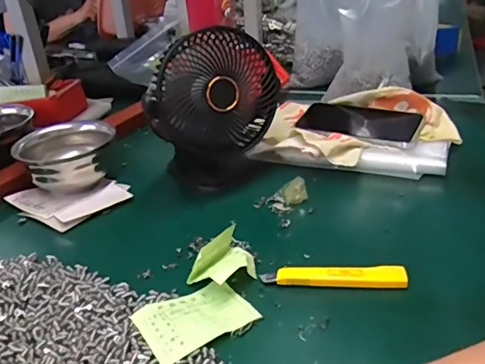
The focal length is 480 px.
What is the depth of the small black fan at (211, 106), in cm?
58.2
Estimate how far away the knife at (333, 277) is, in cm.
43.3
